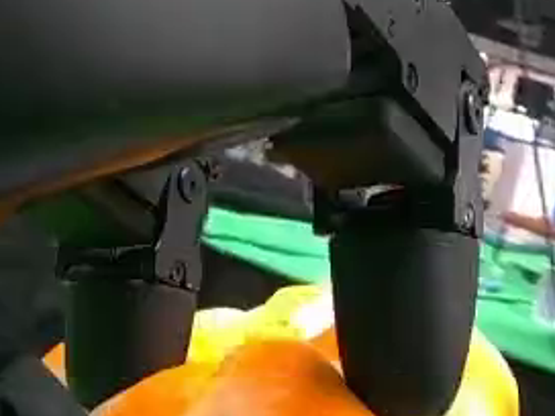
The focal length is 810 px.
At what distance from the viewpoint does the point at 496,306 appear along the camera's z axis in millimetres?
849

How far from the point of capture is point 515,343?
0.810 m

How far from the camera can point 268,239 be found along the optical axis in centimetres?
84.4

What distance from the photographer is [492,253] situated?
122.4cm

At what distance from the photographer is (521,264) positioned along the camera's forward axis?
1192 mm

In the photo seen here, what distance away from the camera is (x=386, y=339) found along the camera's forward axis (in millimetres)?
126

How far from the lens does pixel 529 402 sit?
31.87 inches

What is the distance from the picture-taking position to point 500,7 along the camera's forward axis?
5140 millimetres
